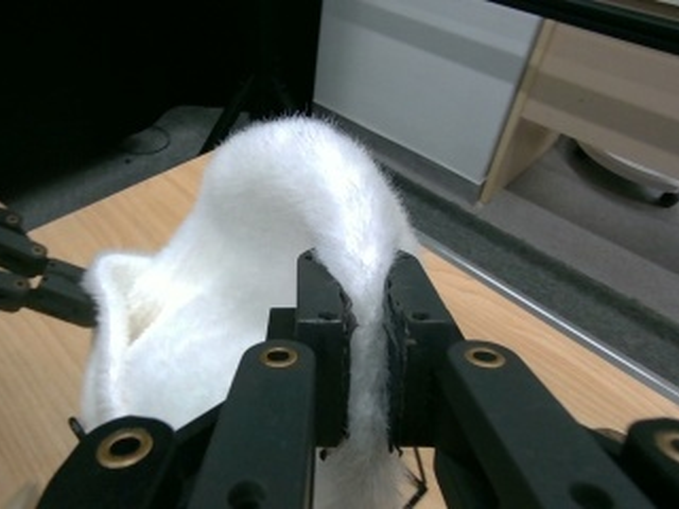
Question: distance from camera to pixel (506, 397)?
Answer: 0.2 feet

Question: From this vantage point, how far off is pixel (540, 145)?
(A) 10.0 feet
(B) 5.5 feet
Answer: (B) 5.5 feet

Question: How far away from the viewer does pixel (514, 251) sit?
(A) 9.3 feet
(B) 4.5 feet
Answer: (B) 4.5 feet

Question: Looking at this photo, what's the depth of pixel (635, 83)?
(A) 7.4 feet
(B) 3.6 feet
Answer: (B) 3.6 feet

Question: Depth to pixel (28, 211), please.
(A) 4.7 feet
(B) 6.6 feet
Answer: (A) 4.7 feet

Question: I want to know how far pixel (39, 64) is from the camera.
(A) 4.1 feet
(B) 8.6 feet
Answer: (A) 4.1 feet

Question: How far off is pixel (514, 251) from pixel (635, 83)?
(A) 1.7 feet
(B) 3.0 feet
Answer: (A) 1.7 feet

